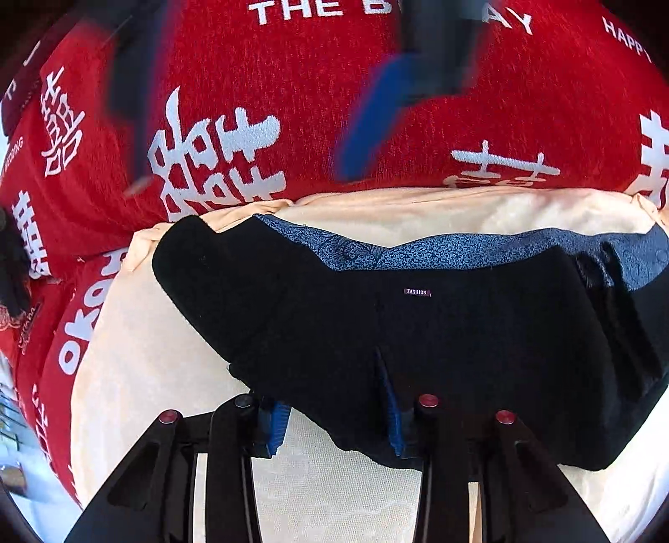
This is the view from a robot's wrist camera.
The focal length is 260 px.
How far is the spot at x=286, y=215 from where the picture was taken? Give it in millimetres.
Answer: The distance between the lens and the spot at x=286, y=215 is 277 millimetres.
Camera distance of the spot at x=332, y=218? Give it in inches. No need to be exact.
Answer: In camera coordinates, the spot at x=332, y=218 has a depth of 10 inches.
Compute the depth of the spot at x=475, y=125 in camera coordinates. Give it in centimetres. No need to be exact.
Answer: From where the picture was taken, the spot at x=475, y=125 is about 21 centimetres away.
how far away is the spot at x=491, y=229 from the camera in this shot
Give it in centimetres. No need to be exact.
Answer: The spot at x=491, y=229 appears at a camera distance of 23 centimetres.
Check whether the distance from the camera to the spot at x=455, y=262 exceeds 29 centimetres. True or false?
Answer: False
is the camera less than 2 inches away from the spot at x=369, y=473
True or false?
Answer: False
